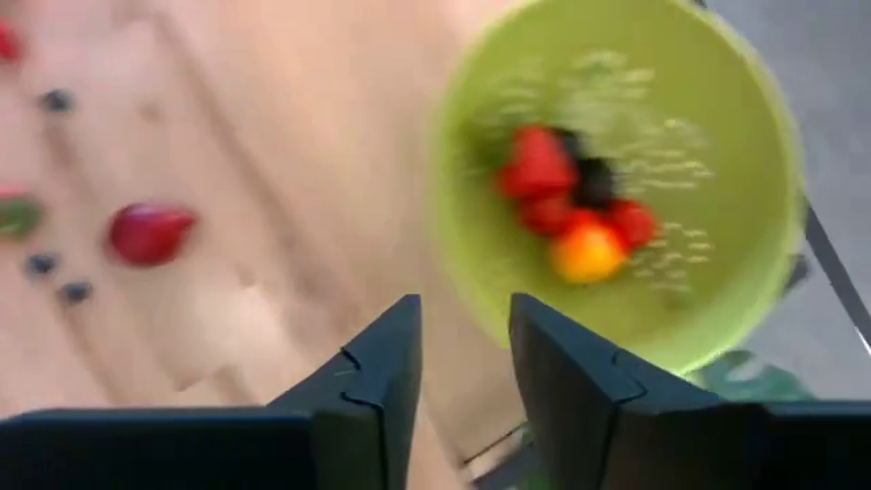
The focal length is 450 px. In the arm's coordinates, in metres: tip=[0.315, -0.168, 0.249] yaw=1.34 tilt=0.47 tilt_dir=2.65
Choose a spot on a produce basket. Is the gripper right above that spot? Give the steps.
Produce basket: at (619, 178)
Where the gripper would land: (403, 297)
Offset right in the image ≈ 0.098 m
Offset up in the image ≈ 0.063 m
Image right, in the arm's axes = (cos(yaw), sin(yaw)) = (cos(1.34), sin(1.34)) = (0.229, 0.973)
Image up, in the arm's axes = (-sin(yaw), cos(yaw)) = (-0.973, 0.229)
Move = offset right × image right + offset up × image up = 0.098 × (0.229, 0.973) + 0.063 × (-0.973, 0.229) = (-0.039, 0.110) m
New position = tip + move = (0.315, -0.168) + (-0.039, 0.110) = (0.276, -0.058) m
Distance to move = √((-0.039)² + 0.110²) = 0.117 m
Lined up (within 0.02 m)? 0.117 ≥ 0.02, so no
